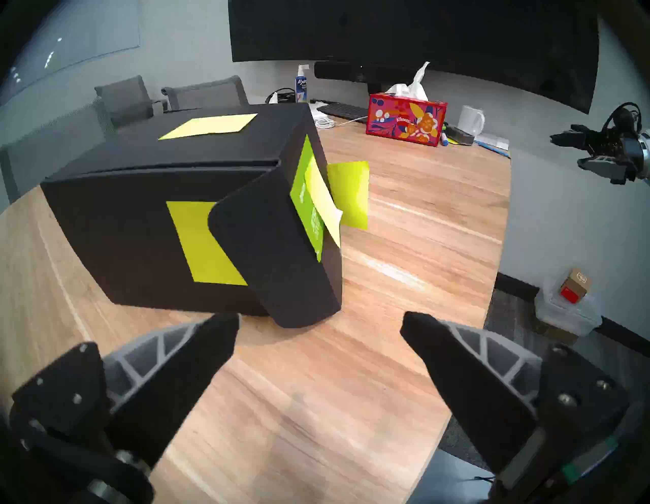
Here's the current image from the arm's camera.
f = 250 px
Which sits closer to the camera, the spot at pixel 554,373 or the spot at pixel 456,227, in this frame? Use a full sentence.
Looking at the spot at pixel 554,373 and the spot at pixel 456,227, what sits nearer the lens is the spot at pixel 554,373.
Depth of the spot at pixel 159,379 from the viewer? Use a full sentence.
In camera coordinates, the spot at pixel 159,379 has a depth of 61 mm.
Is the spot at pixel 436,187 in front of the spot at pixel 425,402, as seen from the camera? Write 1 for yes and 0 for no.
0
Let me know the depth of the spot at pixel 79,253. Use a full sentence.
In camera coordinates, the spot at pixel 79,253 has a depth of 194 mm.
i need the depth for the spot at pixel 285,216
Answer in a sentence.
The distance between the camera and the spot at pixel 285,216 comes out to 157 mm.
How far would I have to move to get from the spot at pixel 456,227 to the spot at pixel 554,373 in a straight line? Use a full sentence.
The 3D distance between the spot at pixel 456,227 and the spot at pixel 554,373 comes to 374 mm.
